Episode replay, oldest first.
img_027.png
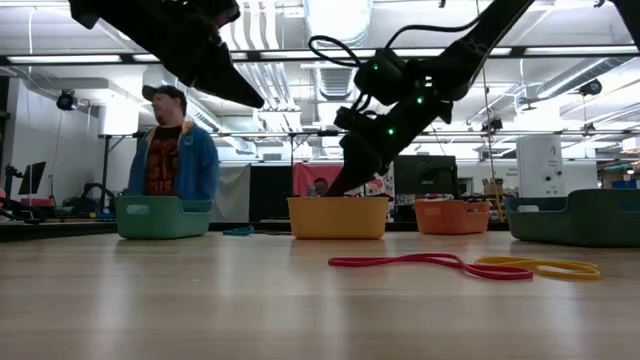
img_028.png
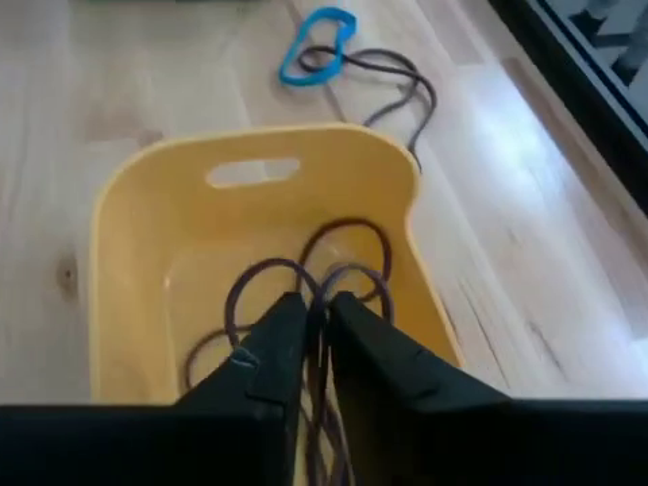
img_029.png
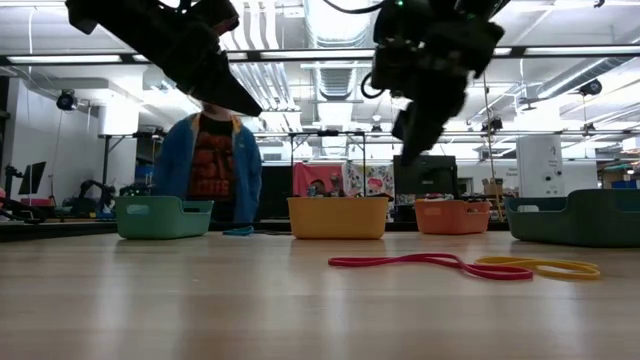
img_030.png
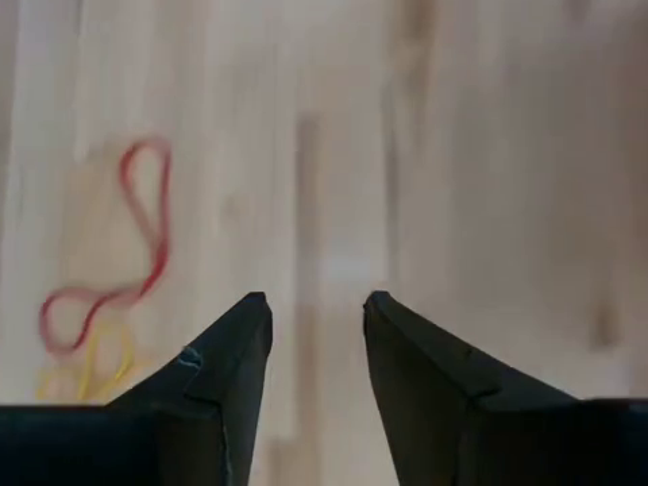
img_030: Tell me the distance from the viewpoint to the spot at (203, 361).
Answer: It's about 69 millimeters away.
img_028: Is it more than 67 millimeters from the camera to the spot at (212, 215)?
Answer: Yes
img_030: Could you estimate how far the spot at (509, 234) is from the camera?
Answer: Approximately 195 millimeters.
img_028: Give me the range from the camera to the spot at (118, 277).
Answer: About 123 millimeters.
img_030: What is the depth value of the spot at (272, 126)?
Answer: 218 millimeters, roughly.
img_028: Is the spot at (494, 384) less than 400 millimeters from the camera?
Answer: Yes
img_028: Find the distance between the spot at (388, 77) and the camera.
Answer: It's roughly 253 millimeters from the lens.
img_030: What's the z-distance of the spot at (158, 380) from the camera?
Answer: 62 millimeters from the camera.
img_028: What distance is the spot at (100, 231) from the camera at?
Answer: I'd estimate 115 millimeters.
